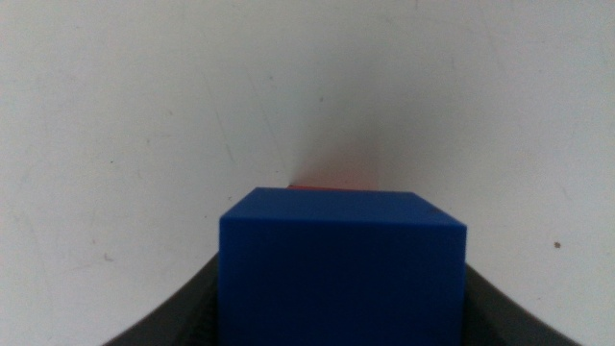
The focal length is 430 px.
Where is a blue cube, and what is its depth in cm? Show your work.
Pixel: (342, 274)
Opposite edges: (219, 267), (464, 267)
Apparent size = 464 - 219 = 245 px
Actual size ≈ 5.2 cm
Depth = focal length * actual size / apparent size = 430 * 5.2 / 245 = 9.1 cm
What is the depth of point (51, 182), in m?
0.222
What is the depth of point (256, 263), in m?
0.090
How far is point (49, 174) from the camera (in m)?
0.222
